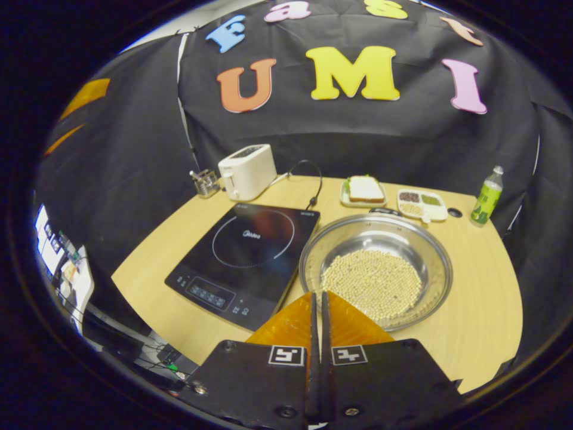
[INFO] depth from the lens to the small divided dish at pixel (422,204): 49 cm
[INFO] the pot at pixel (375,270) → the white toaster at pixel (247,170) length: 50 cm
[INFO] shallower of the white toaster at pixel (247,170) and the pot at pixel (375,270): the pot
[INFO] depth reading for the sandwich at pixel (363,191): 56 cm
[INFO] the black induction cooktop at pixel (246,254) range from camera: 39 cm
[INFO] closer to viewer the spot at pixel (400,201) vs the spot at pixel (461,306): the spot at pixel (461,306)
